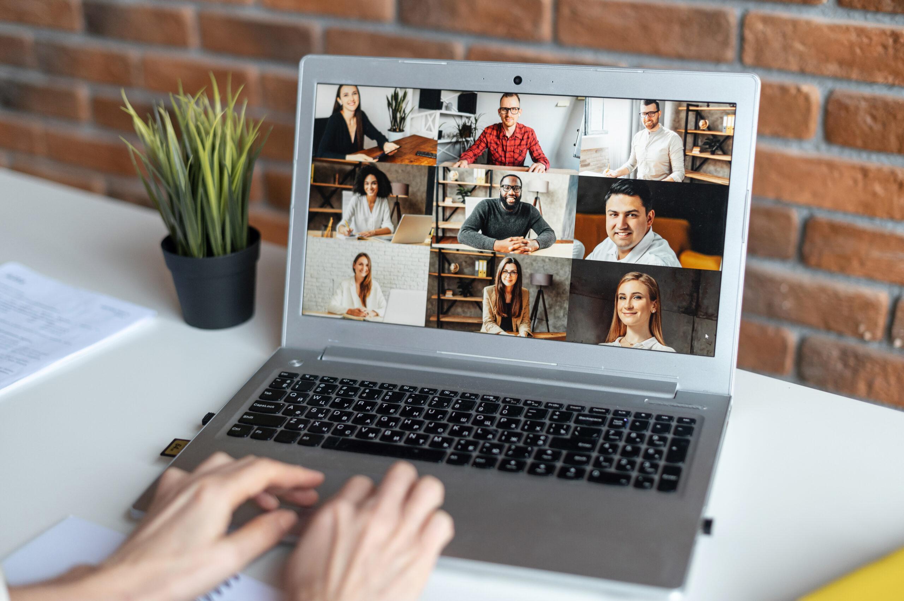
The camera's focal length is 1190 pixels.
**Hey, which is nearer the camera, the black plant pot or the laptop keyboard?**
The laptop keyboard.

**Verify: width of the black plant pot > 15 cm? (Y/N)**
N.

**Give me the width of the laptop located at (536,400), please.**
38.2 cm.

**Next, the distance between the black plant pot located at (215,284) and the laptop keyboard located at (470,429).**
29.7 cm.

**What does the laptop lid measure lengthwise?**
36.5 cm.

